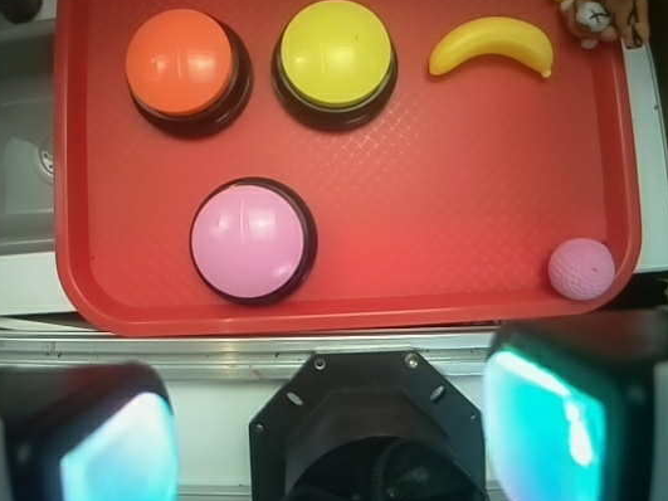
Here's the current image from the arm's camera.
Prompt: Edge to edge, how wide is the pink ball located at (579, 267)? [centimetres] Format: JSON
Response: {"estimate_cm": 4.2}

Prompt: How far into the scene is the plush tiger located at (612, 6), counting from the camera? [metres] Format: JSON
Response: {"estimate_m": 0.261}

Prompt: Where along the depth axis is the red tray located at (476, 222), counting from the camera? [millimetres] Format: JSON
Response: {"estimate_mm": 296}

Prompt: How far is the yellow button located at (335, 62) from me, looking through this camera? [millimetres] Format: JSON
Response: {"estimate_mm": 262}

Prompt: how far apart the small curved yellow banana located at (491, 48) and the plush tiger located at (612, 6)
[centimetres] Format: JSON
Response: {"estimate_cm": 8.5}

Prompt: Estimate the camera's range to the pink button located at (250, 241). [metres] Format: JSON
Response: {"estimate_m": 0.263}

